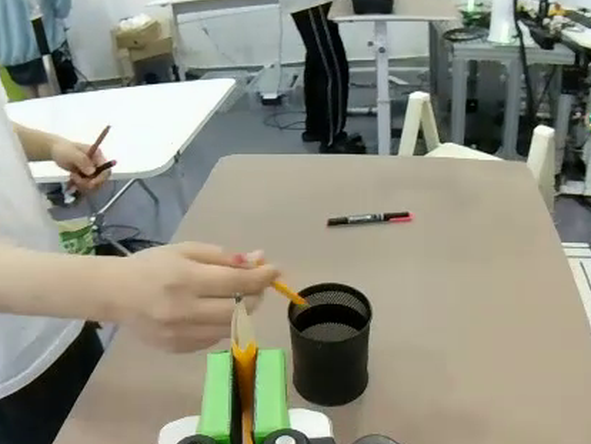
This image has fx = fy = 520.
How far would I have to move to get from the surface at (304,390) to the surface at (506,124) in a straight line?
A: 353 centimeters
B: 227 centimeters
B: 227 centimeters

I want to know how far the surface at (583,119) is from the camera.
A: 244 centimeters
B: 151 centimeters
A: 244 centimeters

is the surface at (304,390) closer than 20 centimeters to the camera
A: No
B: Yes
A: No

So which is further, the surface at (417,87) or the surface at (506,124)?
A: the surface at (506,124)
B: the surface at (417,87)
B: the surface at (417,87)

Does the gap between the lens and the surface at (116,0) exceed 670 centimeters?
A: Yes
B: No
B: No

